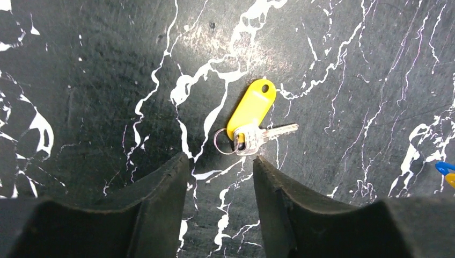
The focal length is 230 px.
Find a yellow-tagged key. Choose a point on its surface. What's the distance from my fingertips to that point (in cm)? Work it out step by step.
Where the fingertips would meet: at (219, 158), depth: about 14.9 cm
Yellow-tagged key: at (259, 96), depth: about 16.0 cm
Forward = object depth - fingertip depth = 16.0 - 14.9 = 1.1 cm
Right of the fingertips: about 2.8 cm
Down from the fingertips: about -4.2 cm
Total distance = sqrt(forward^2 + right^2 + down^2) = sqrt(1.1^2 + 2.8^2 + (-4.2)^2) = 5.2 cm
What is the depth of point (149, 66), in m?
0.144
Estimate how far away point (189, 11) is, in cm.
14.0
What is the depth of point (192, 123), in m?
0.160
